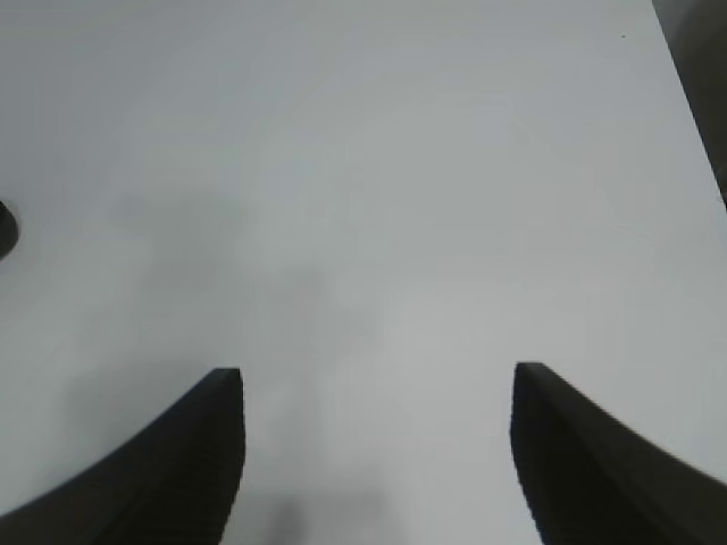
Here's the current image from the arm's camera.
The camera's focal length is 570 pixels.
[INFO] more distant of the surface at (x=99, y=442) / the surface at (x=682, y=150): the surface at (x=682, y=150)
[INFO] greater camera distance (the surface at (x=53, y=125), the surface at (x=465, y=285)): the surface at (x=53, y=125)
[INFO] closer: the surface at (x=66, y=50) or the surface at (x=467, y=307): the surface at (x=467, y=307)
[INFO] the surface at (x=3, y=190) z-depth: 44.1 cm
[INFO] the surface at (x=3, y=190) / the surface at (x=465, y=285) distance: 35.7 cm
